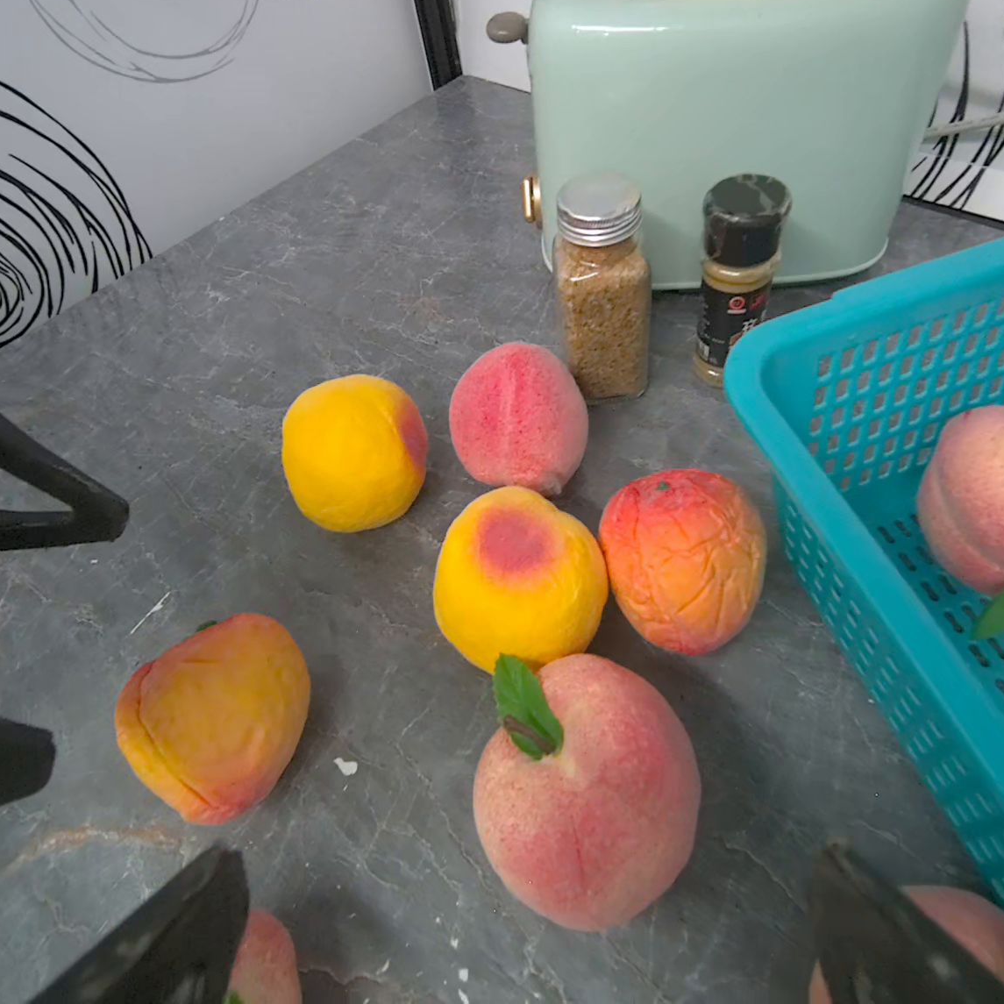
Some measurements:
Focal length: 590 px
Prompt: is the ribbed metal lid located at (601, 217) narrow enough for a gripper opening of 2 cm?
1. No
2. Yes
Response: 1

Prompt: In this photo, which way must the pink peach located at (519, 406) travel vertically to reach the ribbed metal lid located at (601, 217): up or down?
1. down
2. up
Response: 2

